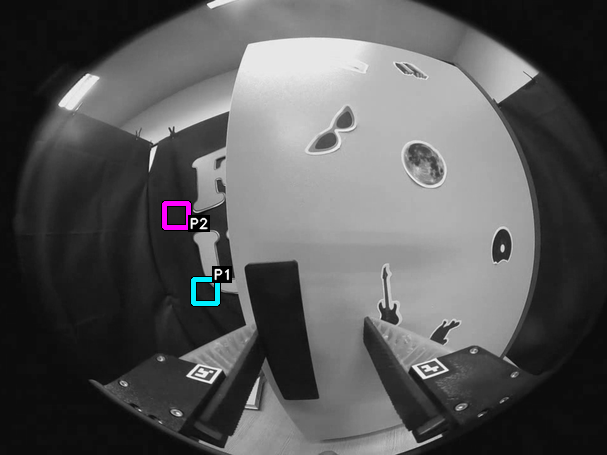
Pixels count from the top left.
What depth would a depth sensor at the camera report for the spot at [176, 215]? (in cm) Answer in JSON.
{"estimate_cm": 81.3}
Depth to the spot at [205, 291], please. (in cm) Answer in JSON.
{"estimate_cm": 76.8}
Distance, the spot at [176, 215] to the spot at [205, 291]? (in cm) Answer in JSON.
{"estimate_cm": 40.6}
